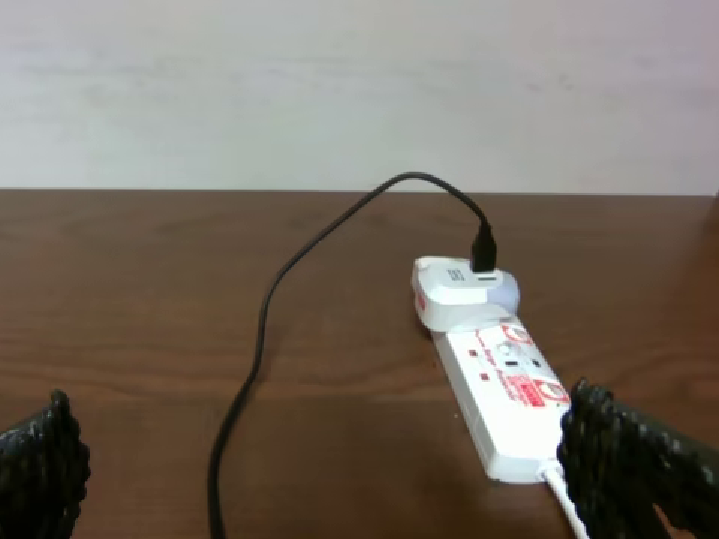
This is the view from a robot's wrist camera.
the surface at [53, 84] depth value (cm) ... 51
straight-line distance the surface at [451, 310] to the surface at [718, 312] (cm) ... 27
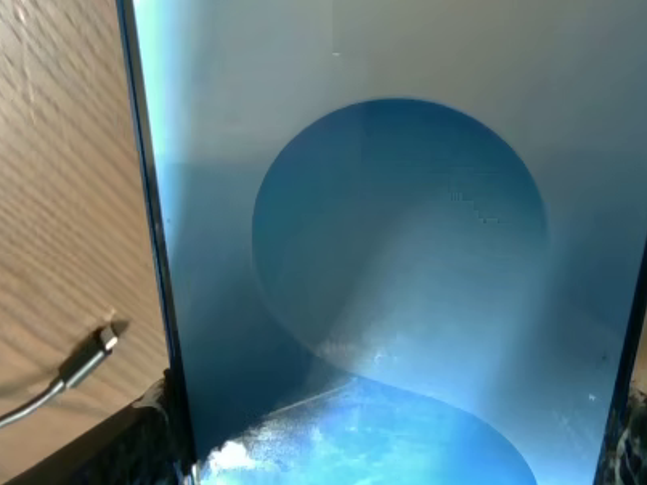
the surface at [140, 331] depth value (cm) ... 24
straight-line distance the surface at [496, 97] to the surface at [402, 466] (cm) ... 6
